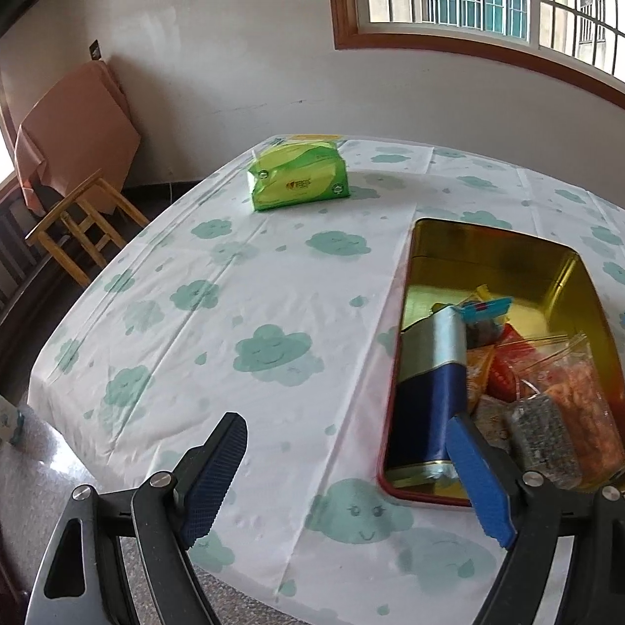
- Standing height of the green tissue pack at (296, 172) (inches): 2.7
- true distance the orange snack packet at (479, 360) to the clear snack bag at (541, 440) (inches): 2.9
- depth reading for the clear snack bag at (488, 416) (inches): 6.9
